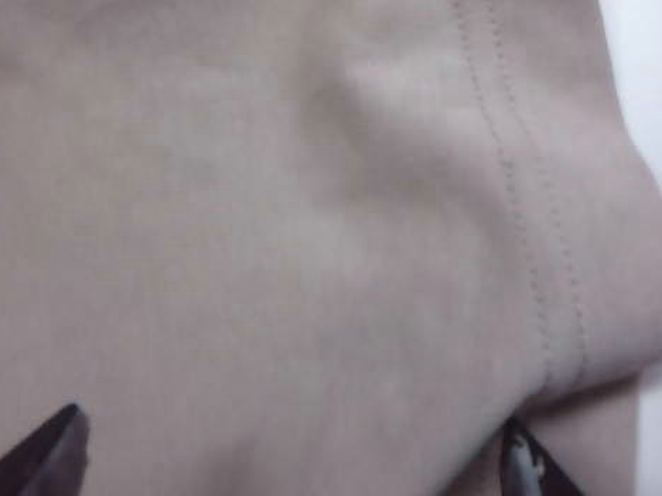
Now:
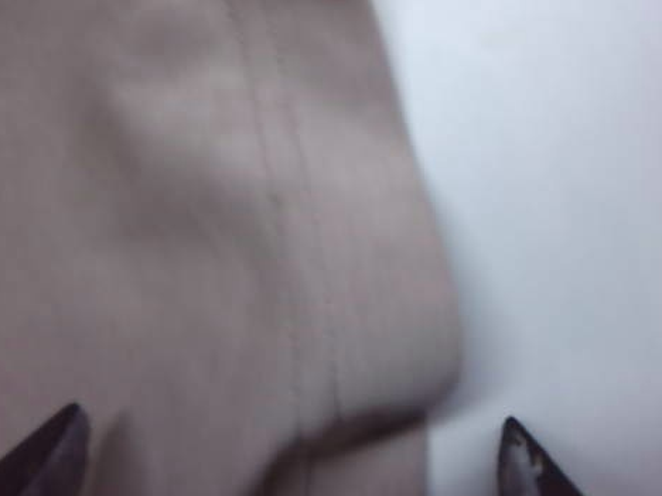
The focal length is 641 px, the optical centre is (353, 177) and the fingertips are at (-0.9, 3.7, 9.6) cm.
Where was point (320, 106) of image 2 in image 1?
[535, 84]
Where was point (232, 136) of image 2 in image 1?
[457, 109]
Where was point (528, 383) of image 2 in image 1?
out of view
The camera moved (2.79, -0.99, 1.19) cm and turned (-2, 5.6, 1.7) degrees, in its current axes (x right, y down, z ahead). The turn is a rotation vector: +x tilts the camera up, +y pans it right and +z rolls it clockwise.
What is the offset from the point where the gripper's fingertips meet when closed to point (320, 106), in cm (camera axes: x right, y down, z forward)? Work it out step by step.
Same point in image 1: (535, 84)
Lens distortion: small
With the camera's turn undone = (535, 84) rotated by (2, -5.6, -1.7) degrees = (467, 59)
Disparity in x = 467 - 320 = 147 px
Pixels from centre = 467 - 353 = 114 px
Depth = (focal length * move right - pixels from centre * move ahead) / disparity = (641 * 2.79 - 114 * 1.19) / 147 = (1788.39 - 135.66) / 147 = 1652.73 / 147 = 11.2 cm
Right of the camera = (x - centre x) * depth / focal length = (320 - 353) * 11.2 / 641 = -0.6 cm
Down from the camera = (y - centre y) * depth / focal length = (106 - 177) * 11.2 / 641 = -1.2 cm
From the fingertips = (right, down, depth) - fingertips = (-0.6, -1.2, 11.2) - (-0.9, 3.7, 9.6) = (0.3, -4.9, 1.6) cm
If I closed now, would that point be between the fingertips? no
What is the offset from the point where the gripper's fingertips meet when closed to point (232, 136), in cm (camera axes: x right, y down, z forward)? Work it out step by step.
Same point in image 1: (457, 109)
Lens distortion: small
With the camera's turn undone = (457, 109) rotated by (2, -5.6, -1.7) degrees = (391, 85)
Disparity in x = 391 - 232 = 159 px
Pixels from centre = 391 - 353 = 38 px
Depth = (focal length * move right - pixels from centre * move ahead) / disparity = (641 * 2.79 - 38 * 1.19) / 159 = (1788.39 - 45.22) / 159 = 1743.17 / 159 = 11.0 cm
Right of the camera = (x - centre x) * depth / focal length = (232 - 353) * 11.0 / 641 = -2.1 cm
Down from the camera = (y - centre y) * depth / focal length = (136 - 177) * 11.0 / 641 = -0.7 cm
From the fingertips = (right, down, depth) - fingertips = (-2.1, -0.7, 11.0) - (-0.9, 3.7, 9.6) = (-1.2, -4.4, 1.4) cm
If I closed now, would that point be between the fingertips? no
